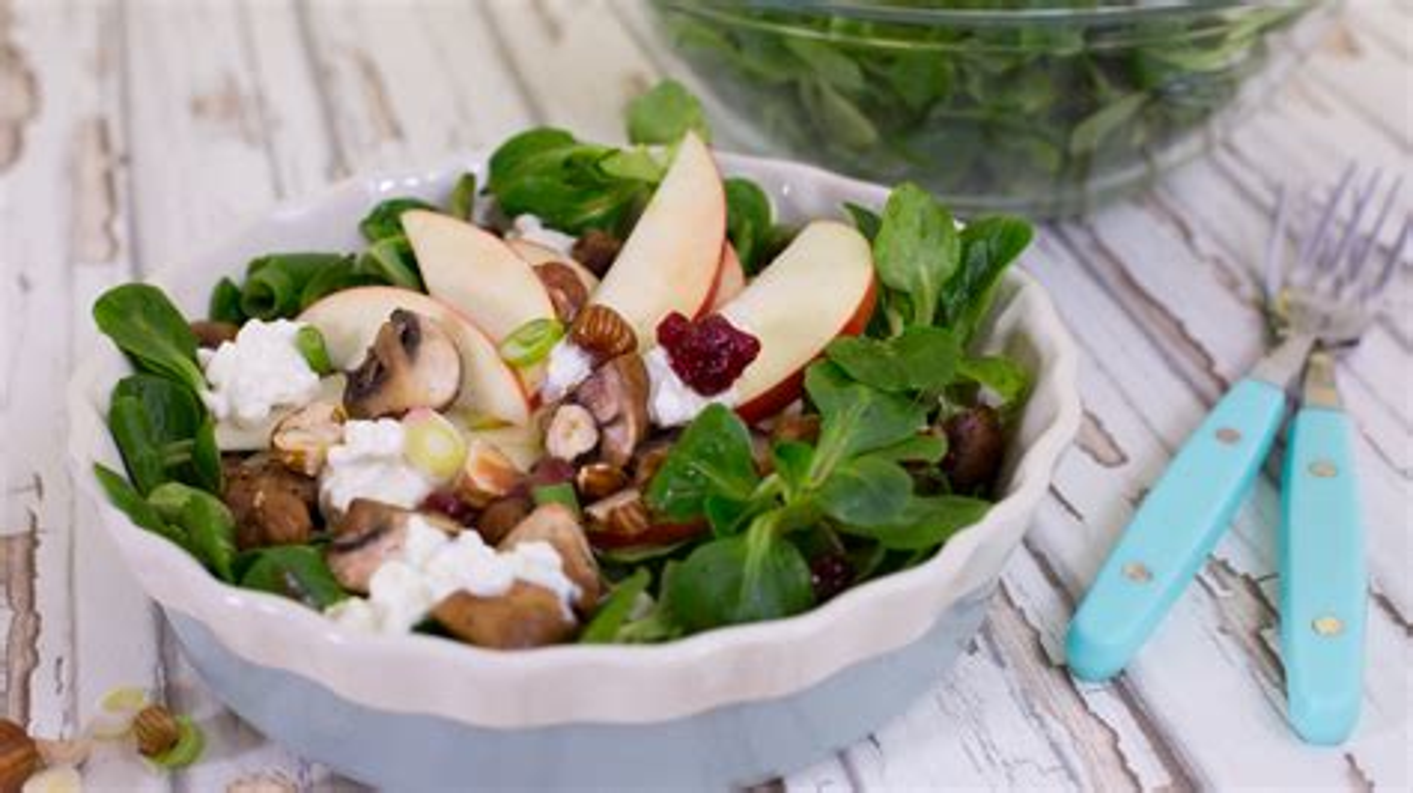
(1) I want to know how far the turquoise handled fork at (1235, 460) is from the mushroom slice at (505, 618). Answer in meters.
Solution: 0.227 meters.
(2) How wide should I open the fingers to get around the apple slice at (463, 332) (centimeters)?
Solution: 2.8 centimeters.
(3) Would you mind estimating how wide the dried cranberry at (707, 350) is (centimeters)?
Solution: 2.3 centimeters.
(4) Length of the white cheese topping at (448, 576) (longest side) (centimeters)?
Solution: 5.2 centimeters.
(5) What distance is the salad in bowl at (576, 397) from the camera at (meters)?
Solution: 0.689 meters.
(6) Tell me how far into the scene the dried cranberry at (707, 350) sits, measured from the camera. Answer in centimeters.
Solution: 68.7 centimeters.
